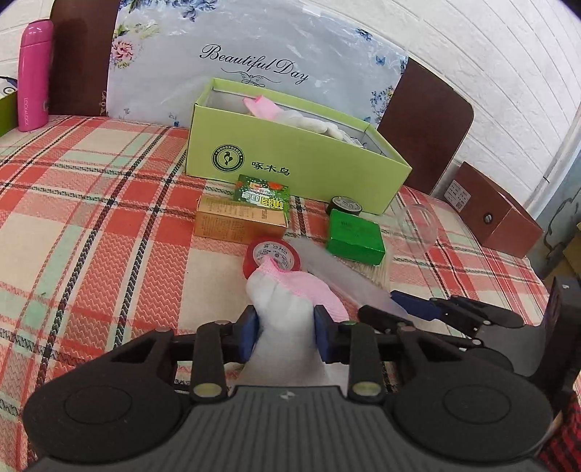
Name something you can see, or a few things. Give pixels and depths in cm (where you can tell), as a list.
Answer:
- pink cuff [291, 283]
- plaid table [91, 225]: 19.8 cm
- small green packet [262, 194]: 28.1 cm
- green flat box [355, 234]: 27.9 cm
- gold carton [236, 223]: 23.2 cm
- clear dish [418, 225]

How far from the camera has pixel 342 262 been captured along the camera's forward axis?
10.39 inches

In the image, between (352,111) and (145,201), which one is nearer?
(145,201)

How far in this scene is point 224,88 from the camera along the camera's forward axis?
0.35m

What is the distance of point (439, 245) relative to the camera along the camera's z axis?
39.5cm

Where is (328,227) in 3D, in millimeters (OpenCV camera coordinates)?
(45, -20, 289)

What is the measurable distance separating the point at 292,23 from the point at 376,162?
252mm

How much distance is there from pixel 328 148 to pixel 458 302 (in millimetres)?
216

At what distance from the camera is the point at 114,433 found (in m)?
0.04

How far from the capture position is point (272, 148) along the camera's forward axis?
0.928 ft

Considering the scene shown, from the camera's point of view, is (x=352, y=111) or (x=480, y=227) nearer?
(x=352, y=111)

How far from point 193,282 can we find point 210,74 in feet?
1.09

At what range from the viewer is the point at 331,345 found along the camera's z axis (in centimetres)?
9.7

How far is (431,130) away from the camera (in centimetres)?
45.1

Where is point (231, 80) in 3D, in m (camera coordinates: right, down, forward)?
(-0.087, -0.258, 0.360)

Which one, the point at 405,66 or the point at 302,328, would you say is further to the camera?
the point at 405,66

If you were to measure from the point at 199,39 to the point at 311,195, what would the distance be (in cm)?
29.7

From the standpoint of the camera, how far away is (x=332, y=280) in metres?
0.24
